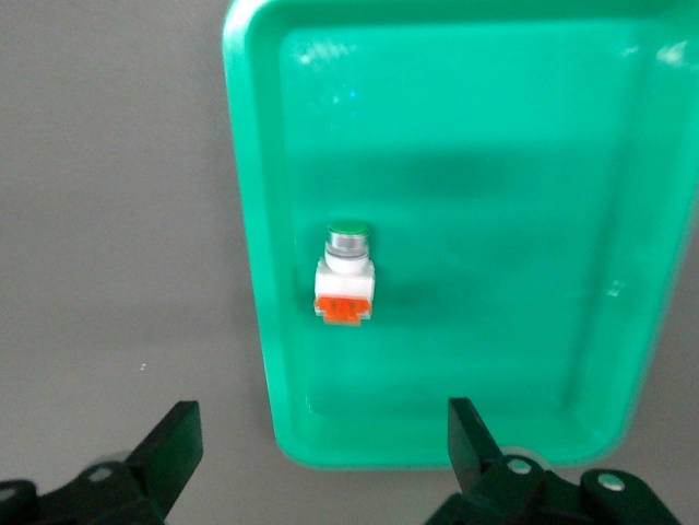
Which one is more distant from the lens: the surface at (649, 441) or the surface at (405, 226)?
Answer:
the surface at (649, 441)
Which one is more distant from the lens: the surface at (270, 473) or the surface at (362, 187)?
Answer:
the surface at (270, 473)
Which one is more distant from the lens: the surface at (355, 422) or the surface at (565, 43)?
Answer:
the surface at (355, 422)
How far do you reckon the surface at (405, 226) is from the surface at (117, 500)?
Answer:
8.6 inches
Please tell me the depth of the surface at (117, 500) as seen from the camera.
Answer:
3.6 inches
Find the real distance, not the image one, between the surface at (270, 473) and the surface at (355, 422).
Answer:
3.8 inches
